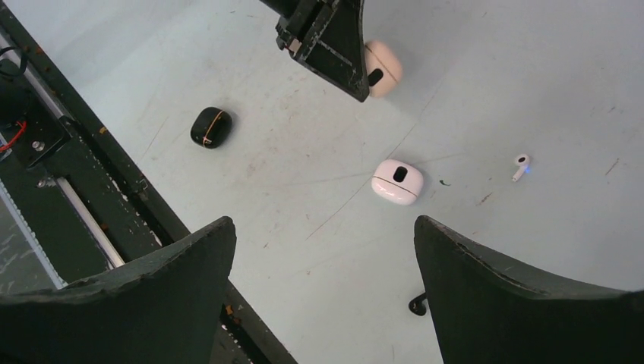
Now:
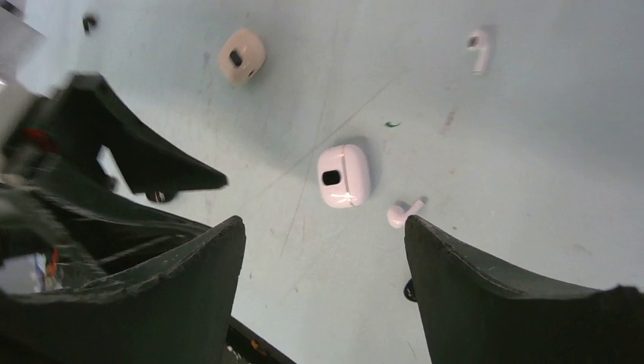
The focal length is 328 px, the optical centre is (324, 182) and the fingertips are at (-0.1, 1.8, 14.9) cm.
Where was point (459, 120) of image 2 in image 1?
[491, 203]
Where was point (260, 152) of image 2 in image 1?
[326, 151]
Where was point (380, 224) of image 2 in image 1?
[405, 250]
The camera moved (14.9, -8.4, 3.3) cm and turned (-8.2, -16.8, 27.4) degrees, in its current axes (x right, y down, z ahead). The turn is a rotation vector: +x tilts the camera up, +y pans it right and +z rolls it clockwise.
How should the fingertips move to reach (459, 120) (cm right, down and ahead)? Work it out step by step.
In image 1: (491, 203)
Lens distortion: small
Without the rotation = (491, 203) rotated by (8.2, 16.8, -27.4) degrees = (615, 31)
Disparity in x = 615 - 459 = 156 px
Pixels from centre = 615 - 324 = 291 px
Depth = (focal length * move right - pixels from centre * move ahead) / disparity = (328 * 14.9 - 291 * 3.3) / 156 = (4887.2 - 960.3) / 156 = 3926.9 / 156 = 25.2 cm
Right of the camera = (x - centre x) * depth / focal length = (459 - 324) * 25.2 / 328 = 10.4 cm
Down from the camera = (y - centre y) * depth / focal length = (120 - 182) * 25.2 / 328 = -4.8 cm
From the fingertips = (right, down, depth) - fingertips = (10.4, -4.8, 25.2) - (-0.1, 1.8, 14.9) = (10.5, -6.6, 10.3) cm
If I closed now, would that point be between the fingertips? no
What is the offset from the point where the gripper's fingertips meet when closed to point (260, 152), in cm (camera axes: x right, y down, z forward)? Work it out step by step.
In image 1: (326, 151)
Lens distortion: small
Without the rotation = (326, 151) rotated by (8.2, 16.8, -27.4) degrees = (395, 81)
Disparity in x = 395 - 260 = 135 px
Pixels from centre = 395 - 324 = 71 px
Depth = (focal length * move right - pixels from centre * move ahead) / disparity = (328 * 14.9 - 71 * 3.3) / 135 = (4887.2 - 234.3) / 135 = 4652.9 / 135 = 34.5 cm
Right of the camera = (x - centre x) * depth / focal length = (260 - 324) * 34.5 / 328 = -6.7 cm
Down from the camera = (y - centre y) * depth / focal length = (152 - 182) * 34.5 / 328 = -3.2 cm
From the fingertips = (right, down, depth) - fingertips = (-6.7, -3.2, 34.5) - (-0.1, 1.8, 14.9) = (-6.6, -5.0, 19.6) cm
If I closed now, would that point be between the fingertips? no
